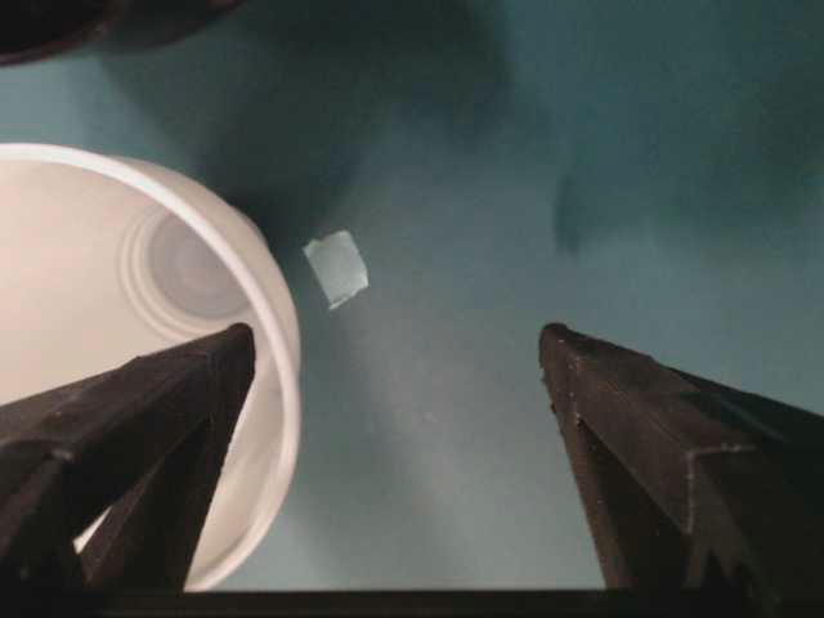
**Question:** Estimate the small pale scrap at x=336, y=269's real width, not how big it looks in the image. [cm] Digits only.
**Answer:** 1.3

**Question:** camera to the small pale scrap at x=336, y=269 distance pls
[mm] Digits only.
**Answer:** 192

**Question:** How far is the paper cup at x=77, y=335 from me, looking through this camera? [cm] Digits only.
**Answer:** 17.7

